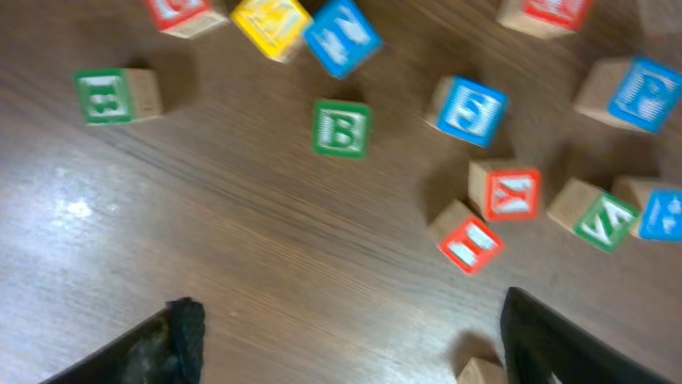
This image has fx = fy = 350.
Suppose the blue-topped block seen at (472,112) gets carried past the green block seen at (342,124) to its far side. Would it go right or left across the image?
left
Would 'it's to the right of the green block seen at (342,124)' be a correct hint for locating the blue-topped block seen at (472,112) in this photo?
yes
